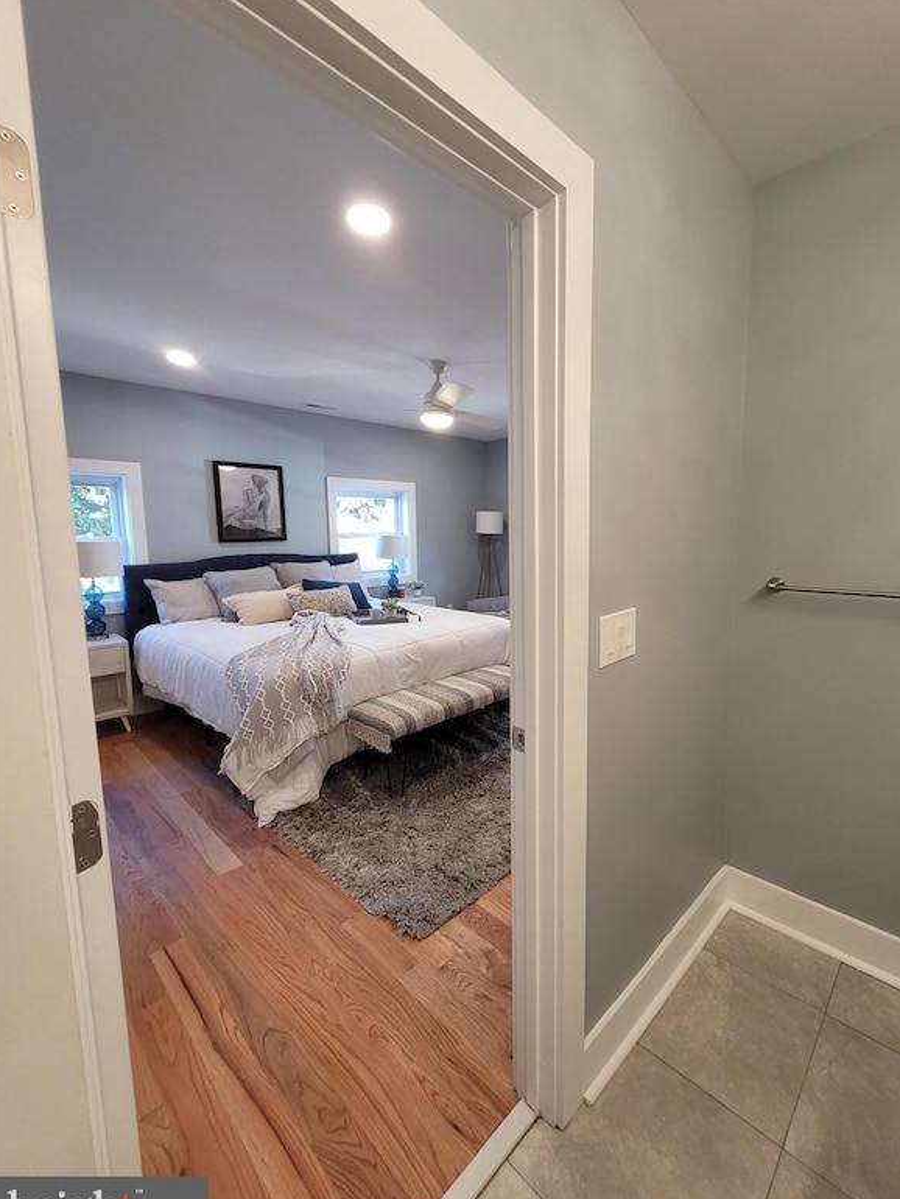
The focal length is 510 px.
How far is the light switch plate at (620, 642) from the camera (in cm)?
121.3
